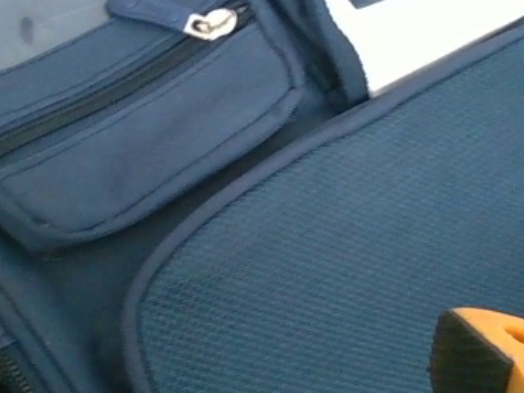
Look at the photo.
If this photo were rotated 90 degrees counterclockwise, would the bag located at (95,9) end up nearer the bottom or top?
bottom
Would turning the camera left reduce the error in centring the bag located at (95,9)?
yes
